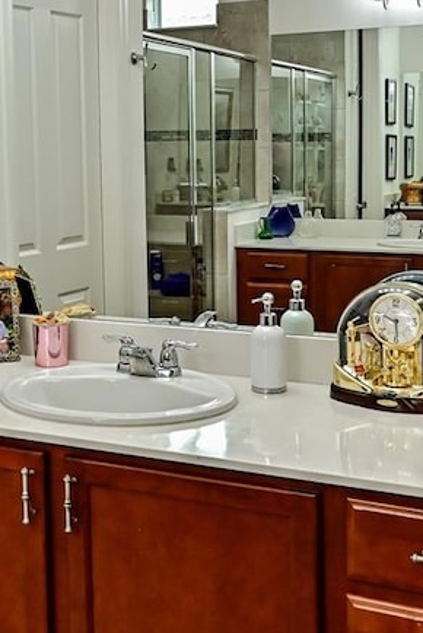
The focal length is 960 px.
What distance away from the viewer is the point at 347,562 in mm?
1721

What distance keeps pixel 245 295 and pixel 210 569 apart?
0.72 m

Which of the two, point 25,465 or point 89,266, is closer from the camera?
point 25,465

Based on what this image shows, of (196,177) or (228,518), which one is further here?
(196,177)

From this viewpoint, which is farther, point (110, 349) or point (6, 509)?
point (110, 349)

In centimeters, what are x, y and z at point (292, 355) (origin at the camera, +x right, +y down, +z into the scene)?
(18, 8, 224)

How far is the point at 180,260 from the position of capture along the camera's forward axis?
2.36m

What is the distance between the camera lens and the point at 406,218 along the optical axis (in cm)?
215

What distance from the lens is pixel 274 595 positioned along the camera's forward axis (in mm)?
1778

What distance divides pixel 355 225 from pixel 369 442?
557mm

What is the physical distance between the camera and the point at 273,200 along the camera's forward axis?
2252mm

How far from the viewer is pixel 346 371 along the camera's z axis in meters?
2.08

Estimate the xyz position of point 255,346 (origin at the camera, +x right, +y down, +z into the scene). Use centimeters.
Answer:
(10, 6, 215)

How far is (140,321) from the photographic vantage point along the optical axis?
2410mm

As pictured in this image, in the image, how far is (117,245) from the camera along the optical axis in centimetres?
240

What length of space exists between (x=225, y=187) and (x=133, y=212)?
249 mm

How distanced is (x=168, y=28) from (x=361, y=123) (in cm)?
52

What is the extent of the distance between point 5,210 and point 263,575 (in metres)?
1.22

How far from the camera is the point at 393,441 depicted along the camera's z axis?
1852mm

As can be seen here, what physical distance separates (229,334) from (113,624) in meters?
0.70

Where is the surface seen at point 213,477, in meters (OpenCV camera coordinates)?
(0.00, 0.28, 1.78)
